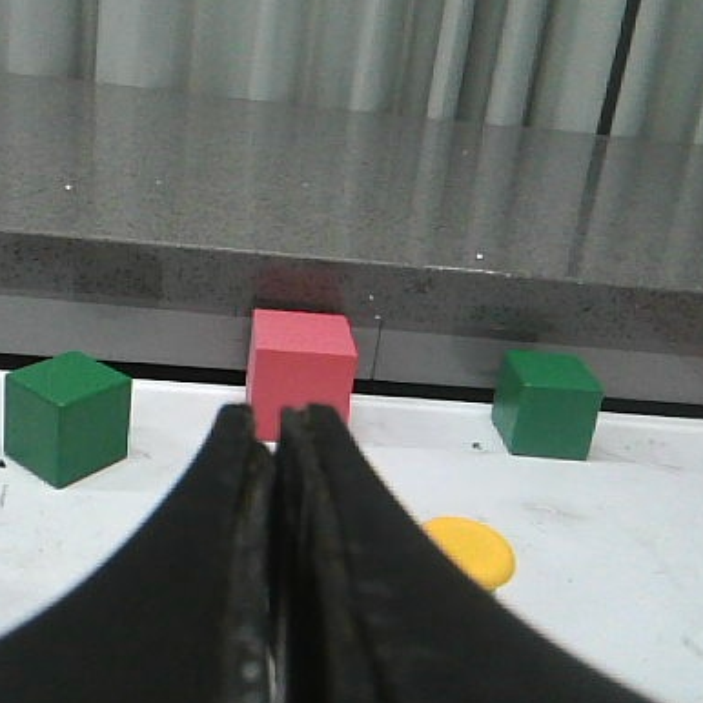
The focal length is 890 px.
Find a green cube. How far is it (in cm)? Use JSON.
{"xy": [64, 405], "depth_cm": 44.6}
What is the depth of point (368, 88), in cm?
114.6
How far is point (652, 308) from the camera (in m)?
0.584
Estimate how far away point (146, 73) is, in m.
1.126
